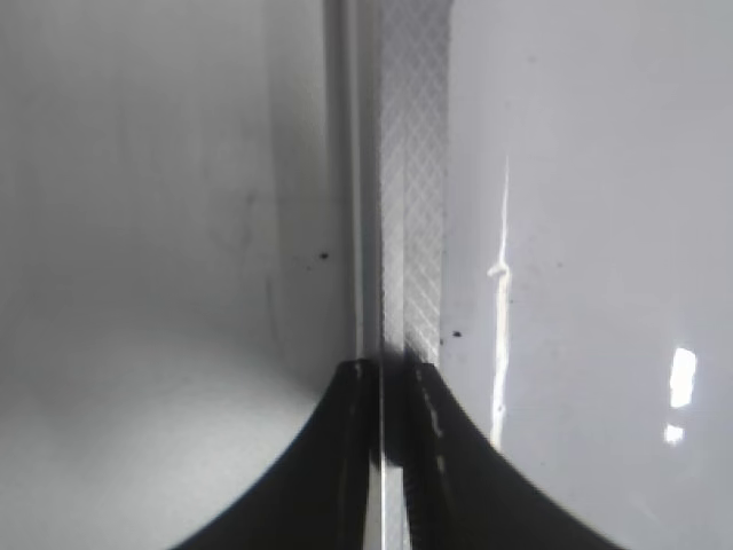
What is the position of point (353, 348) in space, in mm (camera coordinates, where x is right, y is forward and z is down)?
(-3, 120, 20)

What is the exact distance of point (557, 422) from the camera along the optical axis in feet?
0.47

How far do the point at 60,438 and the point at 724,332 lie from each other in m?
0.16

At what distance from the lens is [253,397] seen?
11.7 centimetres

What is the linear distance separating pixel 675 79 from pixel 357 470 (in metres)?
0.11

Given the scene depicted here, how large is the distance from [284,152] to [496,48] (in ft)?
0.15

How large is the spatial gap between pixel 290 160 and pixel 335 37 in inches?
0.92

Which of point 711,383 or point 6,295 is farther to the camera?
point 711,383

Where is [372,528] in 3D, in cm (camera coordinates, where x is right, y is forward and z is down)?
(0.1, 12.5, 6.0)

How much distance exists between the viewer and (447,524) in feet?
0.22

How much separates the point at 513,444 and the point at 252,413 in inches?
2.65

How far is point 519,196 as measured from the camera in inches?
4.73

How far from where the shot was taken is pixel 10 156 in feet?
0.30

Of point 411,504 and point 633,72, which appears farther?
point 633,72

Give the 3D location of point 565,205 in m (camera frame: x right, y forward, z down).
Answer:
(0.044, 0.124, -0.011)

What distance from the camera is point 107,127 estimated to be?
94 millimetres

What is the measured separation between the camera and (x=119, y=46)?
0.09 meters

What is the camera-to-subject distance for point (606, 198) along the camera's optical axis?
0.13m

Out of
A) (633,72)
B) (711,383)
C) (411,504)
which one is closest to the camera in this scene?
(411,504)

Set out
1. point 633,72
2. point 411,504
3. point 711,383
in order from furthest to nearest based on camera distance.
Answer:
point 711,383, point 633,72, point 411,504

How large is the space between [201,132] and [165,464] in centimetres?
6.6

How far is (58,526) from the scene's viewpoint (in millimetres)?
111
